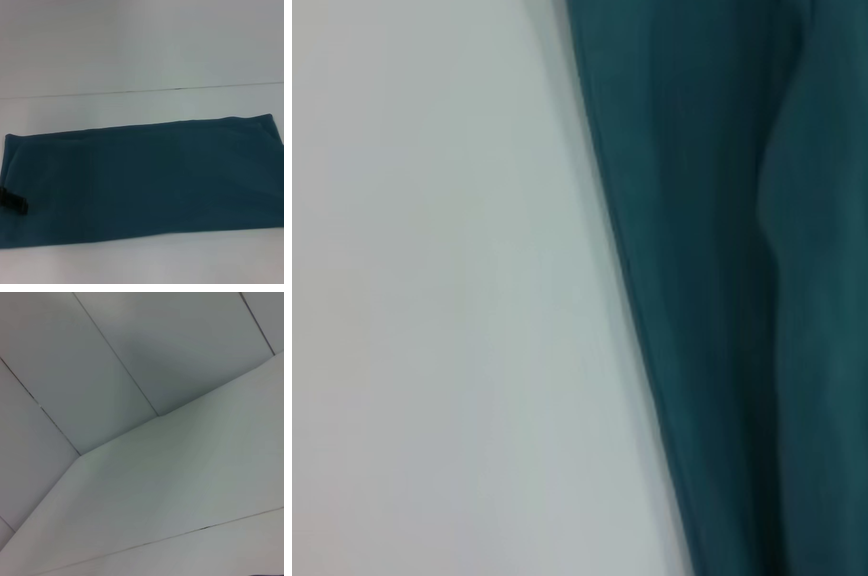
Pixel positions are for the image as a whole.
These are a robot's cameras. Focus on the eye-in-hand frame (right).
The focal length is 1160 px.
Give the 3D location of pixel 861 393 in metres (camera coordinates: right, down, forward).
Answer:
(0.048, 0.018, 0.196)

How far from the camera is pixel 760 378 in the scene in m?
0.205

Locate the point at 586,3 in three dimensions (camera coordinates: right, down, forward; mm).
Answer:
(1, -54, 217)

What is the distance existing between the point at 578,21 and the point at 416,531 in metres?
0.096

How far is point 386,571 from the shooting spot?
0.620 ft

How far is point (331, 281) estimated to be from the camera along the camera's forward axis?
7.79 inches

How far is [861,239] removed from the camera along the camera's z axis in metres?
0.200

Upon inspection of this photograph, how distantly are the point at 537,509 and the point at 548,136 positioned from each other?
67 millimetres

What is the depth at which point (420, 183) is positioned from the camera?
20.5cm

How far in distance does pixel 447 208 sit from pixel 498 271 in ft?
0.047

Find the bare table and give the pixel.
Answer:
(313,277)

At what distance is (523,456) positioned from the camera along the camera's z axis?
0.198 meters

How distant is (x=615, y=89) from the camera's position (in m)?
0.215

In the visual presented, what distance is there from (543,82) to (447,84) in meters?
0.017

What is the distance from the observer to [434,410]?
0.196 meters
